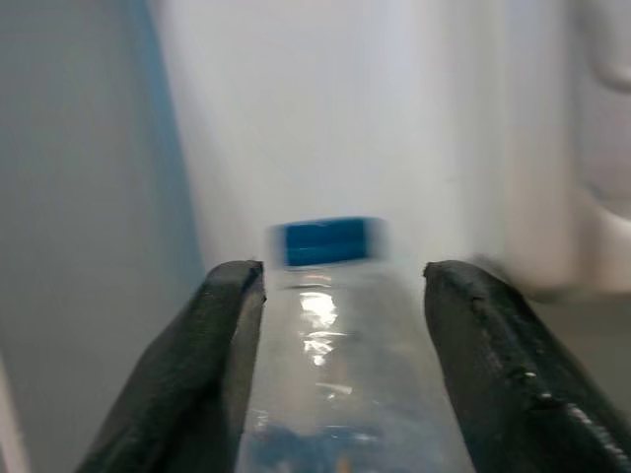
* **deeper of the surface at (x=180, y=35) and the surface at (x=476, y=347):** the surface at (x=180, y=35)
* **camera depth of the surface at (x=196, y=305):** 0.071 m
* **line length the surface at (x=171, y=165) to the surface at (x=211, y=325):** 0.096 m
